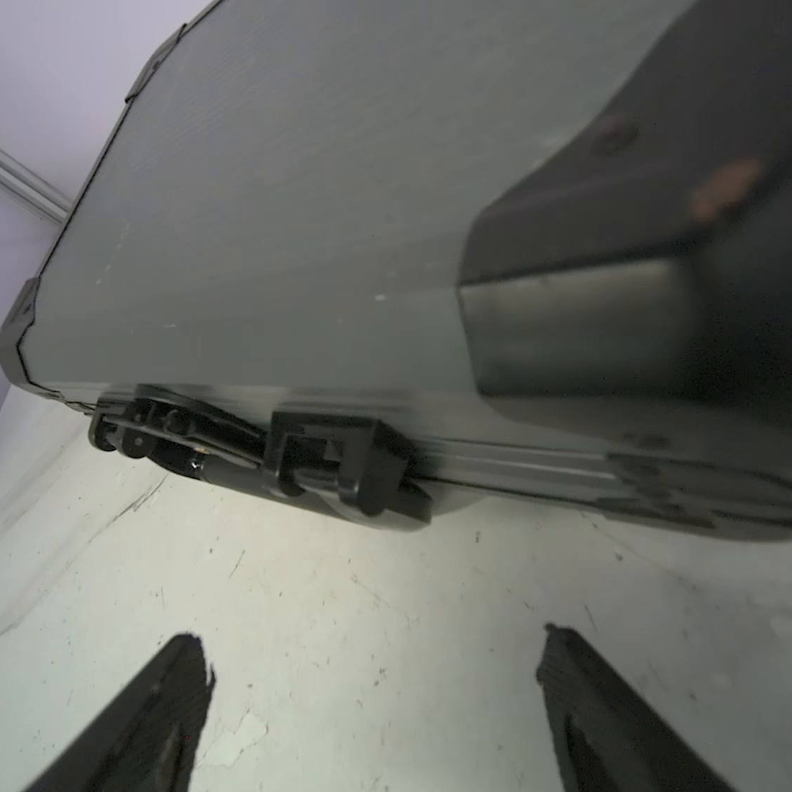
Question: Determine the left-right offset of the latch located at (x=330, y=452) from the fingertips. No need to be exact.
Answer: left: 10 millimetres

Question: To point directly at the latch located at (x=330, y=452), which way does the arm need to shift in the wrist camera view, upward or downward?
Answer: up

